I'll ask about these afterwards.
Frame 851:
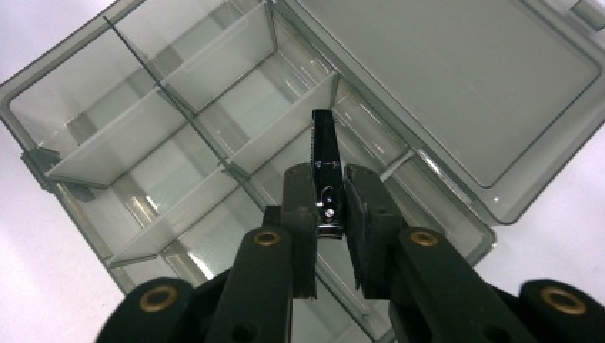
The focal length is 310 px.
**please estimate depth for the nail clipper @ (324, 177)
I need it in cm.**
9.5cm

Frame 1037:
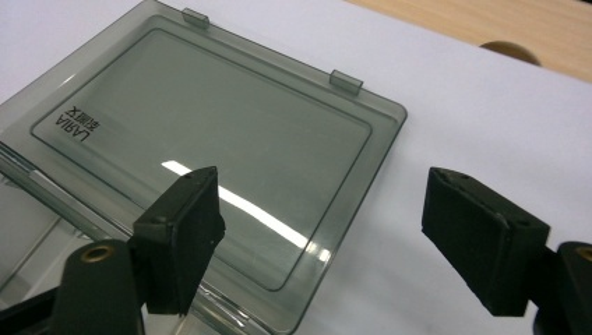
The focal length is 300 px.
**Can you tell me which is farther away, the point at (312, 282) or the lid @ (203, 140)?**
the lid @ (203, 140)

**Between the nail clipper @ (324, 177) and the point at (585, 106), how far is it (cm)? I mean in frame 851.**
17.4cm

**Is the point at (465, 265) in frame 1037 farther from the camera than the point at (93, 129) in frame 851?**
no

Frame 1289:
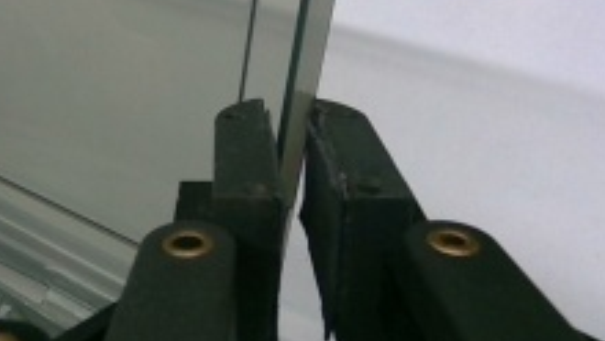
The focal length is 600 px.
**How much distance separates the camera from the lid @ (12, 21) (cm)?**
12.5cm

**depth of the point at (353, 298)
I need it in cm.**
8.1cm

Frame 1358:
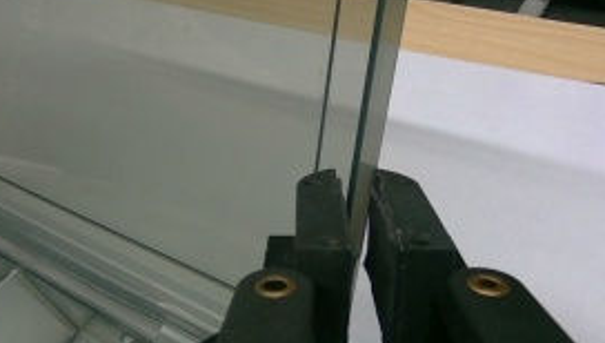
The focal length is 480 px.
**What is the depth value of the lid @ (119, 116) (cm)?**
14.8cm

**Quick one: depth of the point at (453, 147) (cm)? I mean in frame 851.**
16.9cm

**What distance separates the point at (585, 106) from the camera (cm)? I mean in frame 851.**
17.1cm

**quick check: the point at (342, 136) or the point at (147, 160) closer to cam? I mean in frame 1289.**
the point at (342, 136)

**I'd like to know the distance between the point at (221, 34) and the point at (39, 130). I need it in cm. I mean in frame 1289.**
6.1cm

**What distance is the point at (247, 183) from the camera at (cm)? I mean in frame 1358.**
12.4cm

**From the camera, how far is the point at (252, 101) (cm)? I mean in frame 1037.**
19.5cm

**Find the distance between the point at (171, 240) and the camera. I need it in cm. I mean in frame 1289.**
7.2cm

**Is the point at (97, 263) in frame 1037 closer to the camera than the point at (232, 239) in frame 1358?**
yes

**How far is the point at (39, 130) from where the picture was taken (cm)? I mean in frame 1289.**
13.6cm

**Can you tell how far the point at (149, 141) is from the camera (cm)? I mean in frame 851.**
16.6cm

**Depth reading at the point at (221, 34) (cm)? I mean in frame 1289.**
10.1cm

